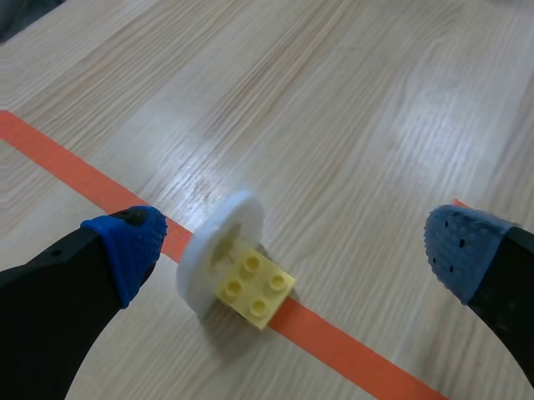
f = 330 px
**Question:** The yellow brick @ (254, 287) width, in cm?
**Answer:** roughly 3.4 cm

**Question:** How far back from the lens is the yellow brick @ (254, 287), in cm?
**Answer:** roughly 17.7 cm

